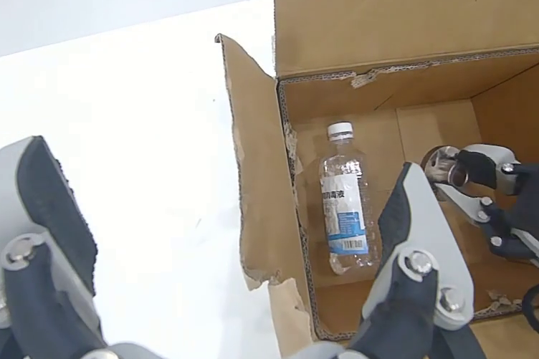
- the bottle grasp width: 5.3 centimetres.
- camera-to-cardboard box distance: 30.3 centimetres.
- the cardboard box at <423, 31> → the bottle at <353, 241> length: 22.9 centimetres.
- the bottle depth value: 38.7 centimetres.
